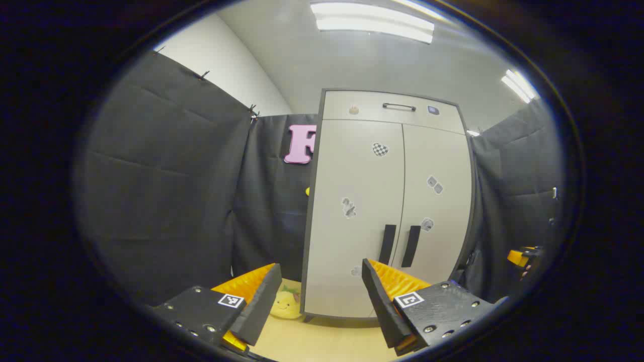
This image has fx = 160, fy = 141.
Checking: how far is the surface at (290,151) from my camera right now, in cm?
103.9
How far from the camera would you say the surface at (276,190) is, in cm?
98.9
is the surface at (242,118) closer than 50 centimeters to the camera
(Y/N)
N.
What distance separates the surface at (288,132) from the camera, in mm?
1072
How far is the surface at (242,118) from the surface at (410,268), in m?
1.464
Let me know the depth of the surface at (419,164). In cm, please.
40.6
